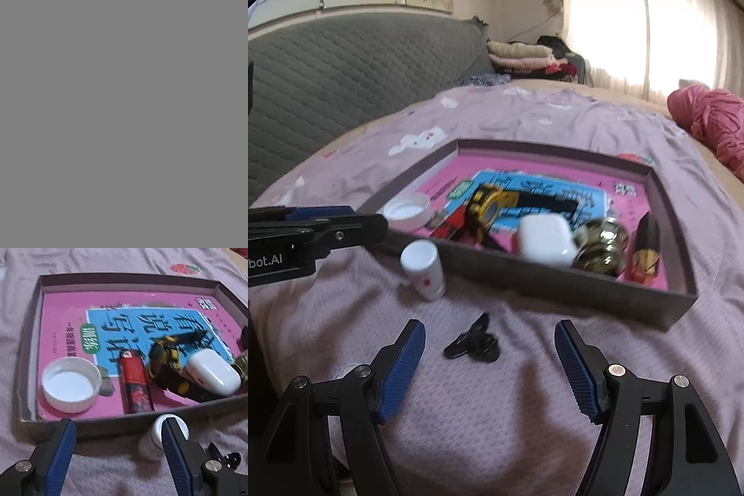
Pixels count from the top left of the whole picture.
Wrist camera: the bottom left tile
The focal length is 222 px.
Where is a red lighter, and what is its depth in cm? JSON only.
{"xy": [135, 382], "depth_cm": 19.6}
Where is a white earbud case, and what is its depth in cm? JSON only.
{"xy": [213, 371], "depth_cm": 20.3}
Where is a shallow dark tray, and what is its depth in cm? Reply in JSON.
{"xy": [151, 279], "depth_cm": 32.2}
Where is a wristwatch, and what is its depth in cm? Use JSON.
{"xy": [164, 353], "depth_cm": 18.5}
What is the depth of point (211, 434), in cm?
18.9
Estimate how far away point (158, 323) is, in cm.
27.6
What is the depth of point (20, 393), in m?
0.152
